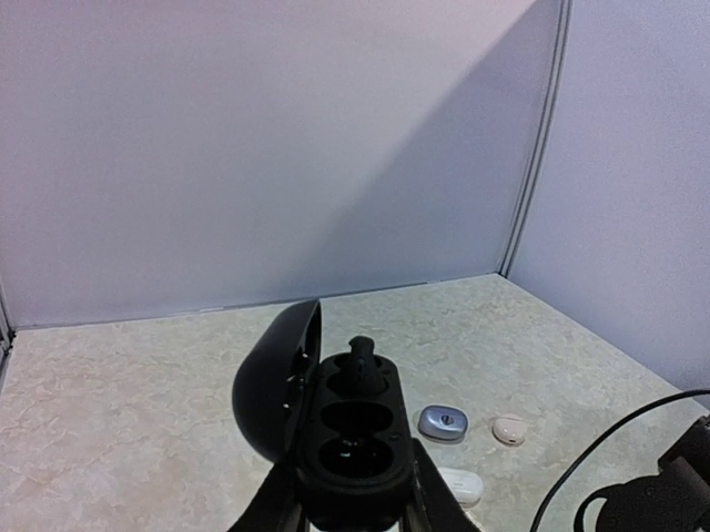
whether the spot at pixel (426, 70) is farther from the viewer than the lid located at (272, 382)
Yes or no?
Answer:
yes
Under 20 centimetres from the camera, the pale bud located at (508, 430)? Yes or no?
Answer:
no
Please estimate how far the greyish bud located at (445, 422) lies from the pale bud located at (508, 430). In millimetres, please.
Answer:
93 millimetres
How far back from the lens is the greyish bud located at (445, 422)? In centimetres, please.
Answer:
43.0 centimetres
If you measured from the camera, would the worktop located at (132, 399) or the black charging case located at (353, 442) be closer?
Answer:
the black charging case
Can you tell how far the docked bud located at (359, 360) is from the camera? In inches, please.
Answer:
3.7 inches
